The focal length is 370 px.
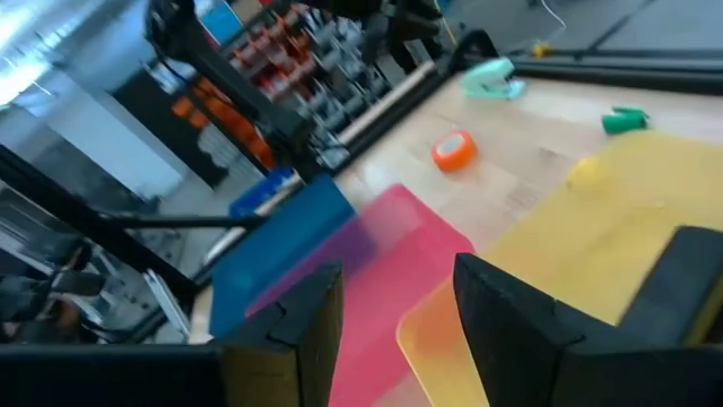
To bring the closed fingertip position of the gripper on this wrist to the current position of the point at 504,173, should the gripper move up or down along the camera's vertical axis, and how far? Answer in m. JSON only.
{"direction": "up", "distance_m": 0.059}

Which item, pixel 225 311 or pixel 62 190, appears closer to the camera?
pixel 225 311

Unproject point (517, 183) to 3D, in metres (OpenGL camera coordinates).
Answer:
(0.176, 0.026, -0.420)

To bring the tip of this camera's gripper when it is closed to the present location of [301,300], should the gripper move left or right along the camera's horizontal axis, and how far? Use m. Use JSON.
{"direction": "left", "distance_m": 0.023}

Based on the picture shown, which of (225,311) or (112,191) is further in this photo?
(112,191)

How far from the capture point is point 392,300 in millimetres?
413

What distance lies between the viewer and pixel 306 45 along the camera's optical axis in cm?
220.0

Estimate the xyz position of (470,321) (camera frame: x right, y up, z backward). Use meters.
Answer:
(0.027, -0.029, -0.092)

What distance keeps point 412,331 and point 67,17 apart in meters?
5.045

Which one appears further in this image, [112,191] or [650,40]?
[112,191]

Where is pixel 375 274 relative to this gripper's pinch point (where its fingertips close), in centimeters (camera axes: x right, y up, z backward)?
(0.4, -6.6, -35.3)

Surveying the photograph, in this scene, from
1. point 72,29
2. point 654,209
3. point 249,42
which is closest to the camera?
point 654,209

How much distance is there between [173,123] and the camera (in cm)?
366.8

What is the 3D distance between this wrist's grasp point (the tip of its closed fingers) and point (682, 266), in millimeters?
198

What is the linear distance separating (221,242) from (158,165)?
4.321 meters

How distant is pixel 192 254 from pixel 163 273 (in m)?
3.135

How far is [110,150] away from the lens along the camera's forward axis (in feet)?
14.079

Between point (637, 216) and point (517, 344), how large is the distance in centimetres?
30.9

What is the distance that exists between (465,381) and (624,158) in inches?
8.58

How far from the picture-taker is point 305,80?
2.291 metres

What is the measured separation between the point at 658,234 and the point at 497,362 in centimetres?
28.8

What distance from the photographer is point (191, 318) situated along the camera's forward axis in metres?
0.706

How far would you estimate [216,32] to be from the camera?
81.90 inches

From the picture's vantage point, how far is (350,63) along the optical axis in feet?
7.458

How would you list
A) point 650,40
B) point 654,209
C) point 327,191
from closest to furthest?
1. point 654,209
2. point 327,191
3. point 650,40

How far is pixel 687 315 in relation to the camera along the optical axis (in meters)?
0.192

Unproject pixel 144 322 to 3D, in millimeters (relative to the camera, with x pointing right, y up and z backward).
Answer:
(-473, -249, -779)
